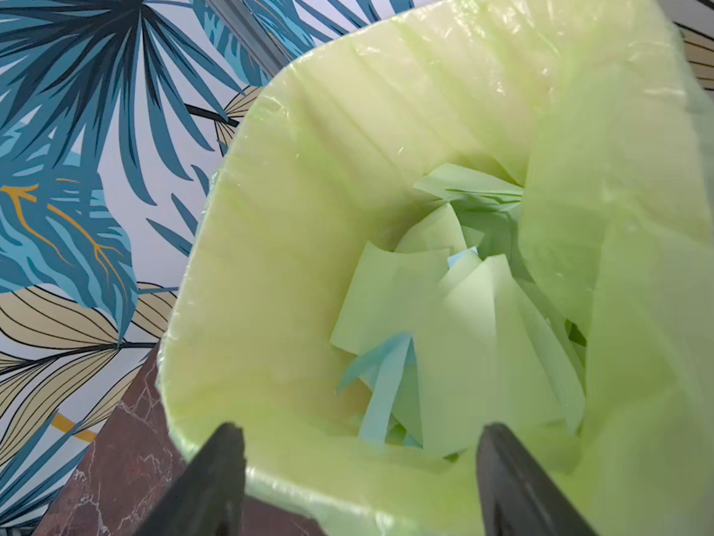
- side shift to align with the green-lined bin at 417,37: right 3 cm
- fingertips to the green-lined bin at 417,37 along approach axis: 18 cm
